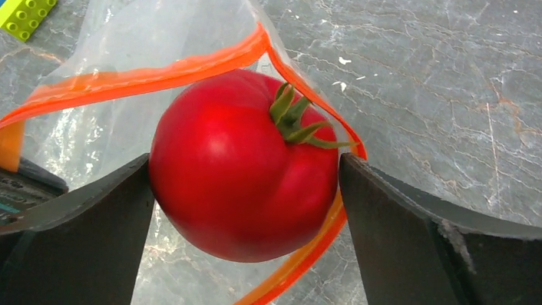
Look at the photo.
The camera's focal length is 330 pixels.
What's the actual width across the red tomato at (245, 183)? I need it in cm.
Just about 7.2 cm.

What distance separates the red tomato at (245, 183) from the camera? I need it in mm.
Roughly 107 mm from the viewpoint.

